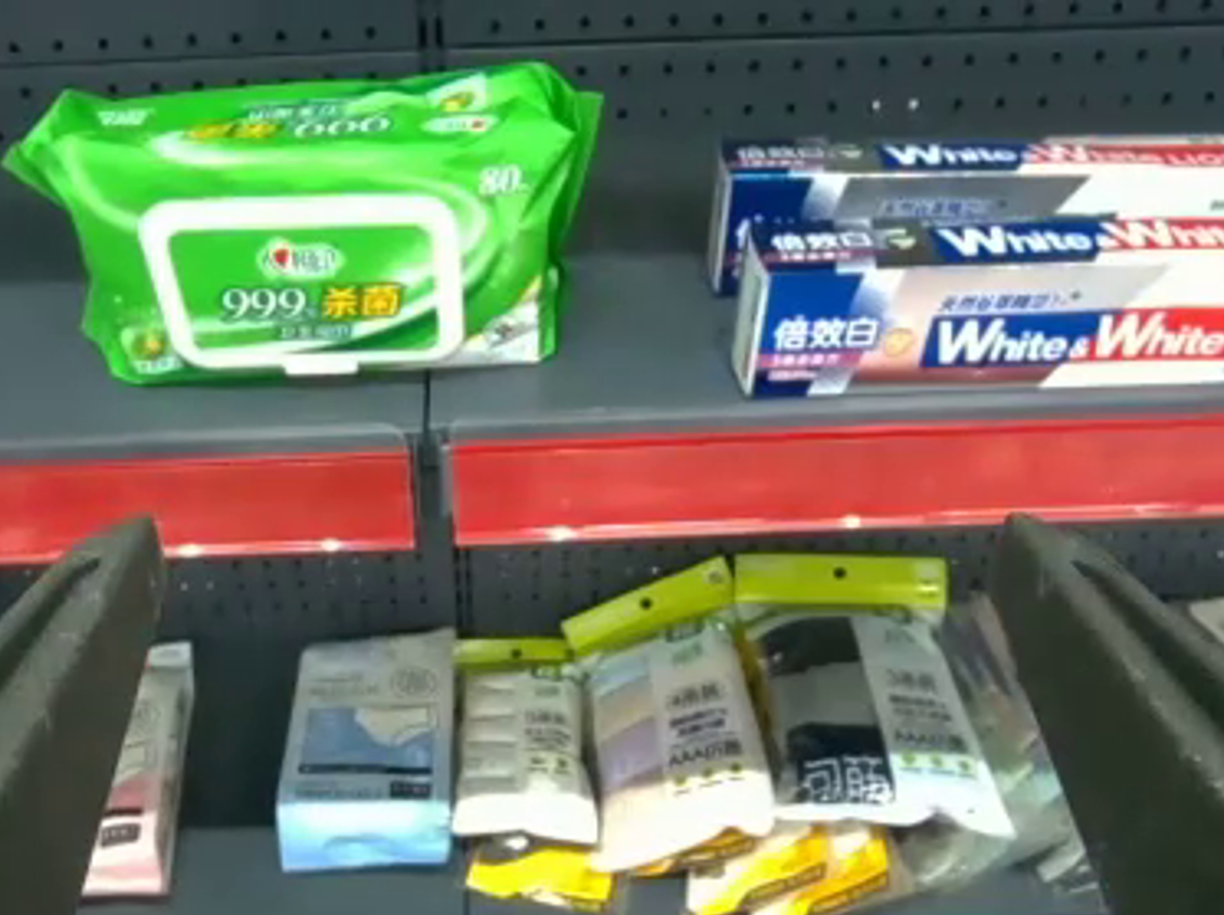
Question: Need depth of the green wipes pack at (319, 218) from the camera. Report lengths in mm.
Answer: The depth is 388 mm.

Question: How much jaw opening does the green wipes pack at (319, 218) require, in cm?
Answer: About 11.0 cm across.

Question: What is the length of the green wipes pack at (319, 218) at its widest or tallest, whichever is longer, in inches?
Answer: It comes to about 7.2 in.

